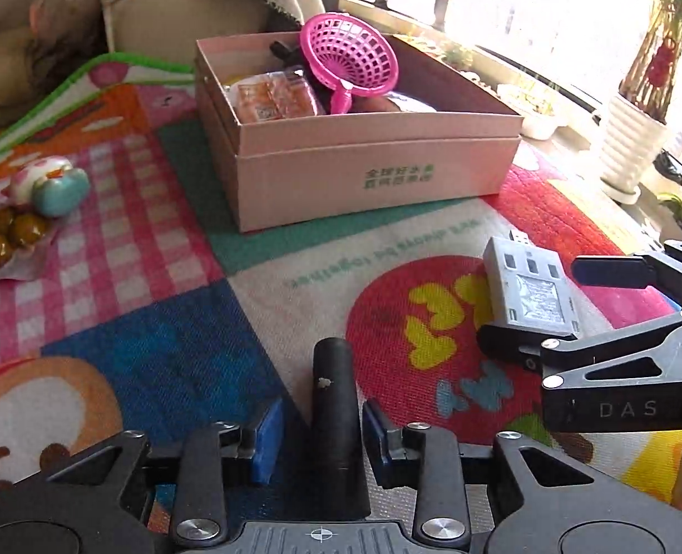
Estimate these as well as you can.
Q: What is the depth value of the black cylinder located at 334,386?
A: Somewhere near 14.6 cm.
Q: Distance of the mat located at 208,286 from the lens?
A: The camera is 20.5 cm from the mat located at 208,286.
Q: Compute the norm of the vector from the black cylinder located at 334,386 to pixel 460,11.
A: Best guess: 282.8 cm.
